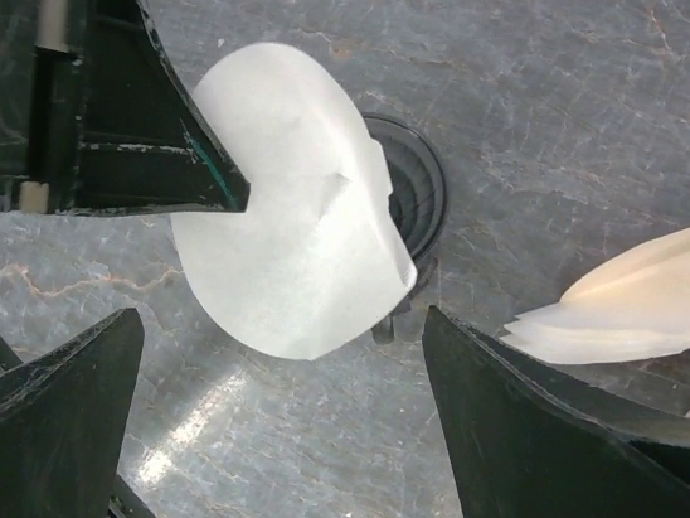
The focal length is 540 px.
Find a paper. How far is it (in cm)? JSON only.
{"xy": [300, 271], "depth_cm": 21.5}
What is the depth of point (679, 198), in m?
0.445
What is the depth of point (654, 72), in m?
0.467
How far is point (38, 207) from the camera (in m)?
0.152
